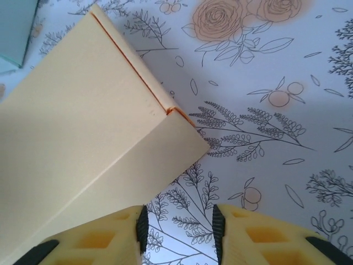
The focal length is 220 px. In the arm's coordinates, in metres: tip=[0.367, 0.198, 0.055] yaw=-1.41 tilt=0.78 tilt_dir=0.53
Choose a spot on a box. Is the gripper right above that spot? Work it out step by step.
Box: at (83, 139)
Where the gripper would land: (203, 208)
Offset right in the picture ≈ -0.057 m
Offset up in the picture ≈ 0.039 m
Picture right, in the arm's axes = (cos(yaw), sin(yaw)) = (cos(-1.41), sin(-1.41)) = (0.160, -0.987)
Picture up, in the arm's axes = (-sin(yaw), cos(yaw)) = (0.987, 0.160)
Move = offset right × picture right + offset up × picture up = -0.057 × (0.160, -0.987) + 0.039 × (0.987, 0.160) = (0.029, 0.062) m
Target = tip + move = (0.367, 0.198) + (0.029, 0.062) = (0.396, 0.260) m
Length of the move = √(0.029² + 0.062²) = 0.068 m
Lined up (within 0.02 m)? 0.068 ≥ 0.02, so no
